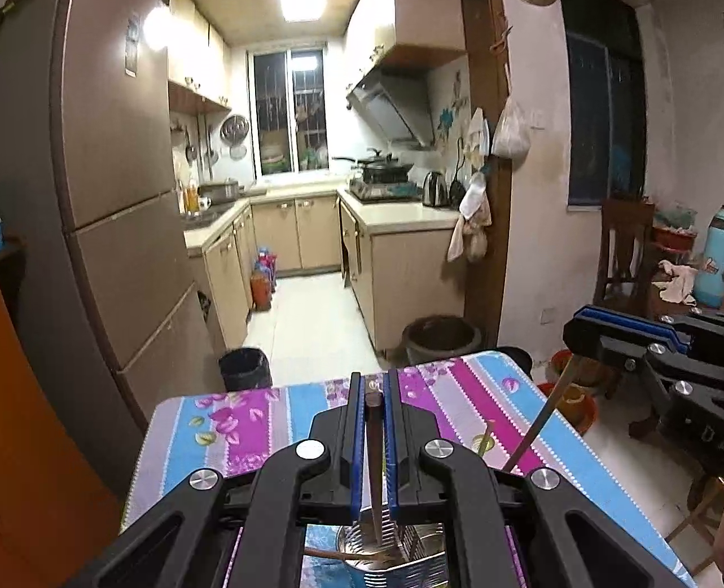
Please report the distance between the lens and the tabletop at (486,396). Report lengths in m. Answer in JSON.
Answer:
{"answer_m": 0.61}
Which of the two, the point at (354,254) or the point at (254,219), is further from the camera? Answer in JSON.
Answer:
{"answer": "point at (254,219)"}
Of the point at (295,134) and the point at (182,433), which is a longer way from the camera? Answer in JSON.
Answer:
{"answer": "point at (295,134)"}
Of the two, the point at (507,336) and the point at (473,56), which one is farther back? Answer in JSON.
Answer:
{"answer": "point at (507,336)"}
How much is the distance from the point at (473,56) to the tabletop at (486,396) in m? Answer in JSON.
Answer:
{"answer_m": 1.46}
